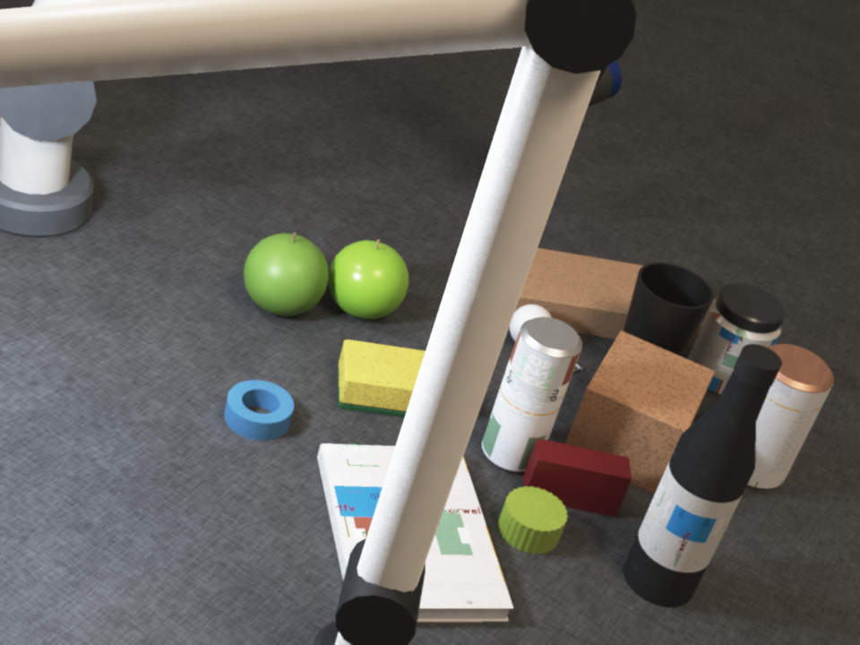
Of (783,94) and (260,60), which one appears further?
(783,94)

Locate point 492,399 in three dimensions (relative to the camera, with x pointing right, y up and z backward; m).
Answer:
(0.057, -0.071, -1.264)

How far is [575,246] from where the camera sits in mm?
1526

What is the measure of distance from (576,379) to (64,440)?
48.9 centimetres

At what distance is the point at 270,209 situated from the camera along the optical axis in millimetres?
1442

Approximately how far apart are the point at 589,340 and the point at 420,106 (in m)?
0.477

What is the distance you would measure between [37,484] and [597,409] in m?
0.468

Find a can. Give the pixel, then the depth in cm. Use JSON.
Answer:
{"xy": [788, 413], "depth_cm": 119.3}

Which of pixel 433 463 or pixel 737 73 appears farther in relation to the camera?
pixel 737 73

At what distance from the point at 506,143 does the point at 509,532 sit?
0.483 m

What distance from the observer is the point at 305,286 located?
1254mm

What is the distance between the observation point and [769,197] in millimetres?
1741

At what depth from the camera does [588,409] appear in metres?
1.194

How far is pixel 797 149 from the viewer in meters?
1.883

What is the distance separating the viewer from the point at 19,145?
1269mm

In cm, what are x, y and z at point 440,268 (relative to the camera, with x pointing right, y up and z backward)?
(1.1, 5.6, -142.6)

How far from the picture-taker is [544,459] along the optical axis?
1.141 meters

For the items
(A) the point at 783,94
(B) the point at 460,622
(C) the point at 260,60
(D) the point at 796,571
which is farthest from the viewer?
(A) the point at 783,94

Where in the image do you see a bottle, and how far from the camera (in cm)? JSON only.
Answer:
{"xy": [701, 486], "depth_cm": 102.7}
